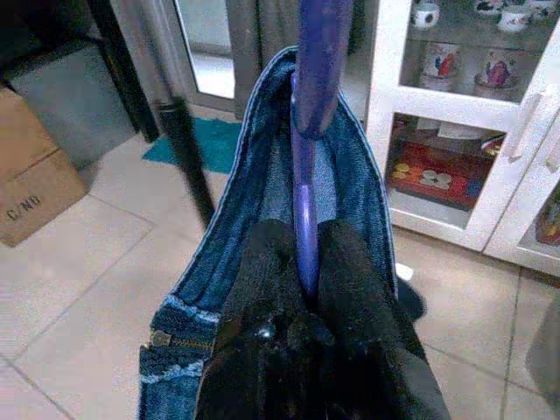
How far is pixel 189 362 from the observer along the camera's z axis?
0.131 m

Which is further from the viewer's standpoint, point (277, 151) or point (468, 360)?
point (468, 360)

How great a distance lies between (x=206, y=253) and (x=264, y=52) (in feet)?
3.605

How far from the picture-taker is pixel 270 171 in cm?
14.6

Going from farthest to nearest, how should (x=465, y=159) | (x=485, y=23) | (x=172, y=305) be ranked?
(x=465, y=159) > (x=485, y=23) > (x=172, y=305)

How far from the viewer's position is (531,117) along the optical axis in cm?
67.9

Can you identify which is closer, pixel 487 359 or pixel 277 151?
pixel 277 151

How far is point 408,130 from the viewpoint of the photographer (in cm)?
85.9

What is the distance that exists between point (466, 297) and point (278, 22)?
2.993ft

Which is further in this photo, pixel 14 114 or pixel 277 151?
pixel 14 114

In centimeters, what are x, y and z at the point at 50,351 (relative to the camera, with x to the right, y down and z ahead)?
(-57.7, 36.9, 90.7)

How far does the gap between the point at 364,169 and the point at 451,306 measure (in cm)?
88.8

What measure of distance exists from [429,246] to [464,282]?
0.431ft

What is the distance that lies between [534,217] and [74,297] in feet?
3.926

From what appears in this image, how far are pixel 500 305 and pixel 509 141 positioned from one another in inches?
15.96

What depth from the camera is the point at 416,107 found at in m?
0.782

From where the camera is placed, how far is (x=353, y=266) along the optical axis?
7.2cm

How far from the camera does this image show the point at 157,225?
1165 millimetres

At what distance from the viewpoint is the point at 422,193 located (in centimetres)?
101.3

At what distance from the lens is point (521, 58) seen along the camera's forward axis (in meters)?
0.686

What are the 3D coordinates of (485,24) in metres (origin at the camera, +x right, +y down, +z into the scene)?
(0.406, -0.356, 0.692)

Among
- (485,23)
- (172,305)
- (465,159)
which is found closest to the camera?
(172,305)

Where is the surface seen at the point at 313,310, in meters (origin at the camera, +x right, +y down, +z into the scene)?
(0.008, 0.022, 0.076)
